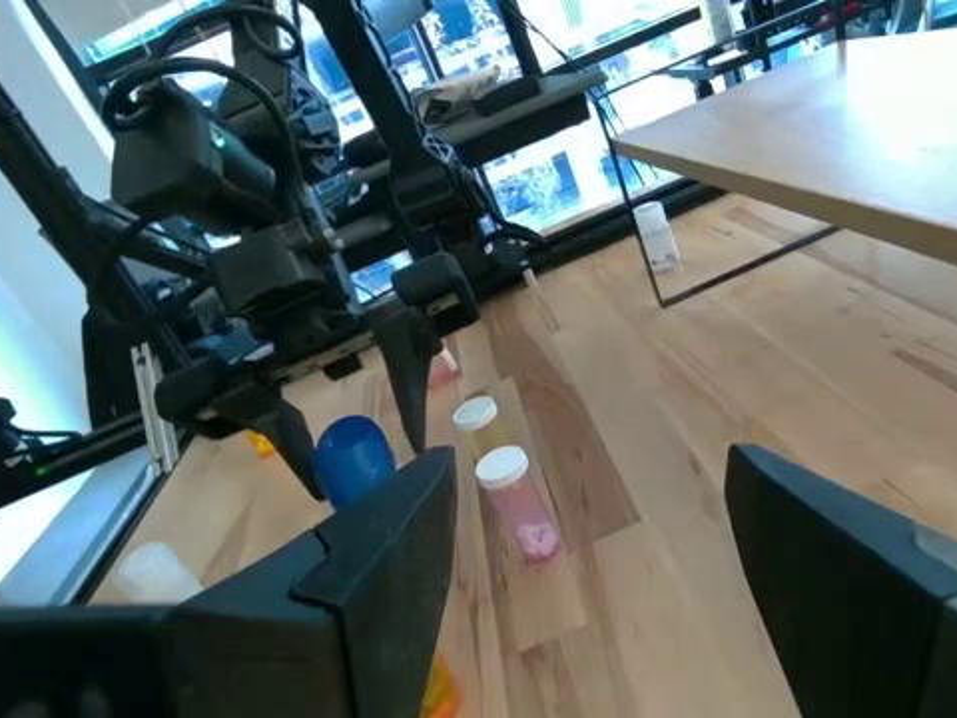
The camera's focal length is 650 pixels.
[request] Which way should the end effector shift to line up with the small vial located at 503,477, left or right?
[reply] left
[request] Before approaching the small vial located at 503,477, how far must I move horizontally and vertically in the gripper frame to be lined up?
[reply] left: 30 mm, then down: 111 mm
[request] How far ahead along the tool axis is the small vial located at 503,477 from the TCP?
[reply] about 183 mm
